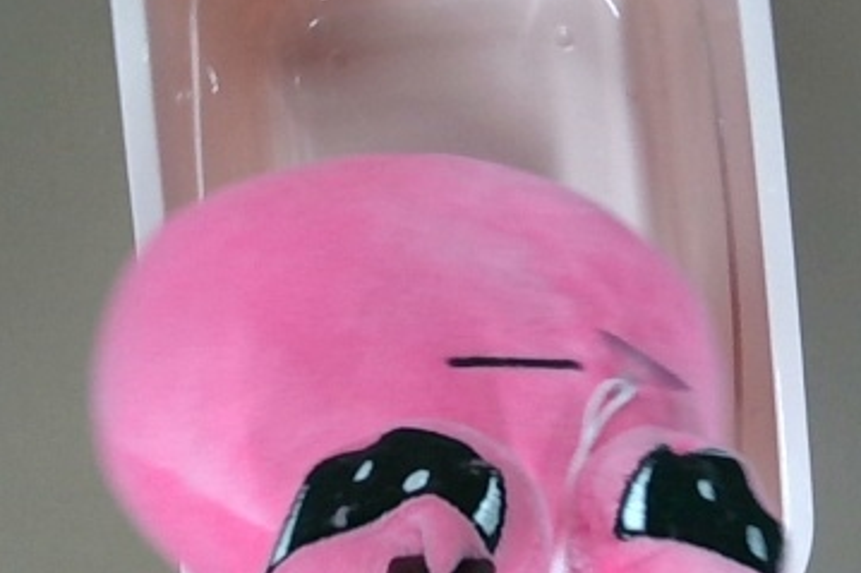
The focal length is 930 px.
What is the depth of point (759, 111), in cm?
33.8
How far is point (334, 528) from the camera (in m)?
0.168
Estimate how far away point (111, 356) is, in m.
0.227
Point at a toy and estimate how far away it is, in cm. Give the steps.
Pixel: (370, 363)
Edge pixels: (95, 379), (718, 442)
Size in pixels = sqrt((718 - 95)^2 + (442 - 379)^2) = 626 px
Real size: about 14.9 cm
Depth = focal length * real size / size in pixels = 930 * 14.9 / 626 = 22.1 cm
